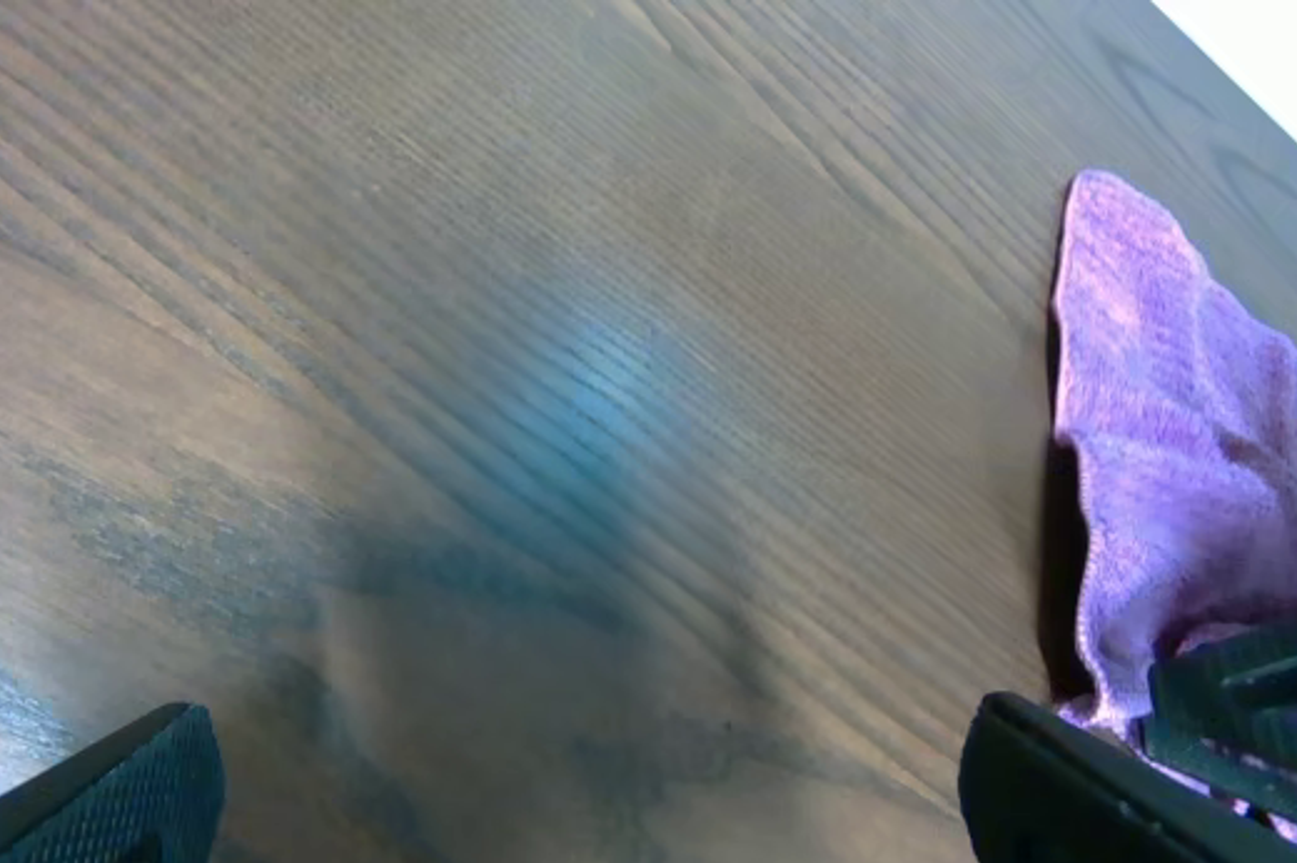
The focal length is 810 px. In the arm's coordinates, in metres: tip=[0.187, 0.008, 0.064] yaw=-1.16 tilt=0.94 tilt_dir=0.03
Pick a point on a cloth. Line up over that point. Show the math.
Cloth: at (1200, 412)
Going straight down, the gripper lands at: (392, 754)
Offset right in the picture ≈ 0.314 m
Offset up in the picture ≈ 0.136 m
Picture right, in the arm's axes = (cos(yaw), sin(yaw)) = (cos(-1.16), sin(-1.16)) = (0.399, -0.917)
Picture up, in the arm's axes = (-sin(yaw), cos(yaw)) = (0.917, 0.399)
Move = offset right · picture right + offset up · picture up = 0.314 · (0.399, -0.917) + 0.136 · (0.917, 0.399) = (0.250, -0.234) m
Goal = tip + move = (0.187, 0.008) + (0.250, -0.234) = (0.437, -0.226) m
Distance to move = √(0.250² + (-0.234)²) = 0.342 m
Lined up before the move (within 0.02 m)? 0.342 ≥ 0.02, so no
